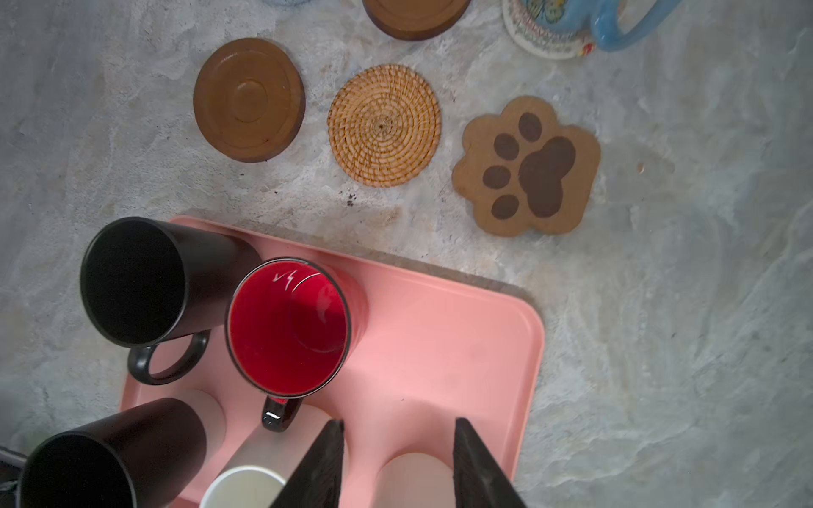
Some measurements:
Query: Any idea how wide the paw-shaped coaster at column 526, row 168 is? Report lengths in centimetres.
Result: Approximately 11.5 centimetres.
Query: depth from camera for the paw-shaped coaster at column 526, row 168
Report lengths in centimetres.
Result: Approximately 25.6 centimetres.
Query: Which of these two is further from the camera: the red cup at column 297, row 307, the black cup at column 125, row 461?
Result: The red cup.
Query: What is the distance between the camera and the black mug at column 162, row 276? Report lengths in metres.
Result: Approximately 0.241 metres.
